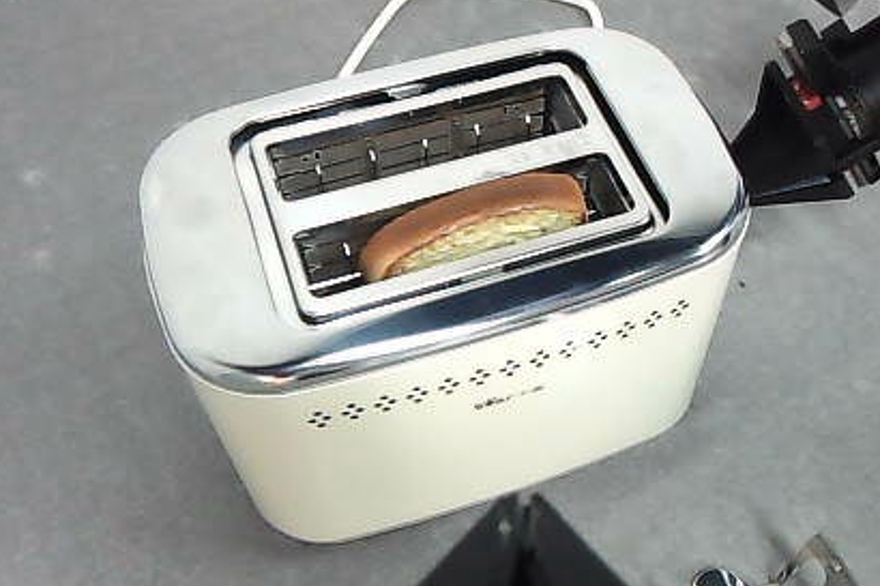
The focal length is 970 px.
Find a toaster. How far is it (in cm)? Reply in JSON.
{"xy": [406, 398], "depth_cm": 38.9}
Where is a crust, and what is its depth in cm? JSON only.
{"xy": [535, 189], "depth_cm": 40.5}
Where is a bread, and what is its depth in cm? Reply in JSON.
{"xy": [488, 215], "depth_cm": 39.3}
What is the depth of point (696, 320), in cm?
43.2
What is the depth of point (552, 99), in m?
0.457
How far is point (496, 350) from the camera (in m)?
0.383
